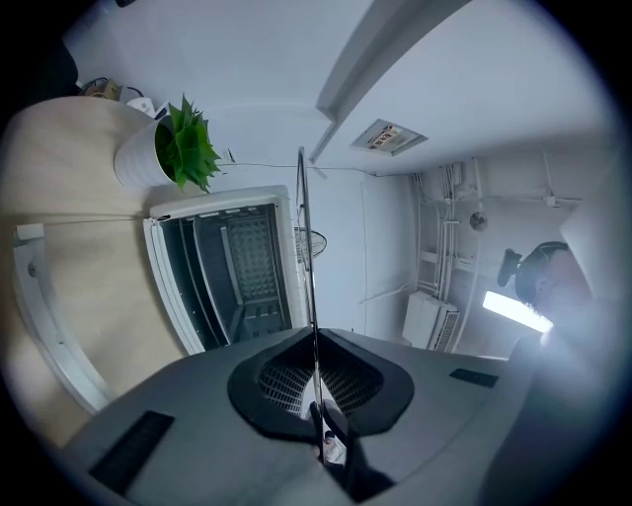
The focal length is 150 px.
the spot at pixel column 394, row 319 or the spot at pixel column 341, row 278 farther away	The spot at pixel column 394, row 319
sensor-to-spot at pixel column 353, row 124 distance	2.7 ft
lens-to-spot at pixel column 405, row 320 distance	7.0 ft
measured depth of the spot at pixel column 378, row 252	6.4 ft
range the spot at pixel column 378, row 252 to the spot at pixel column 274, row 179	5.2 ft
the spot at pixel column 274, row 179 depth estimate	4.6 ft
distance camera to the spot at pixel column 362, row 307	6.6 ft
